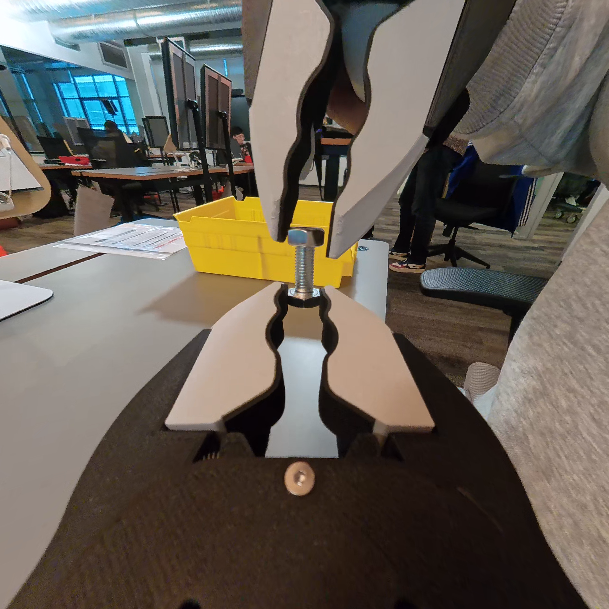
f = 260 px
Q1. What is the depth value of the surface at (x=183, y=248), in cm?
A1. approximately 57.9 cm

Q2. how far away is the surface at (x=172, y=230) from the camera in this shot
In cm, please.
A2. approximately 70.6 cm

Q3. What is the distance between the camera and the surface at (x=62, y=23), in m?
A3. approximately 4.836 m

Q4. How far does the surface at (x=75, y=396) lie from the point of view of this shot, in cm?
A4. approximately 23.4 cm

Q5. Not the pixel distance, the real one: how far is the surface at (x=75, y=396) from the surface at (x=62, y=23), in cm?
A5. approximately 833.6 cm

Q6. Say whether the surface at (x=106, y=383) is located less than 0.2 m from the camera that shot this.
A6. nope

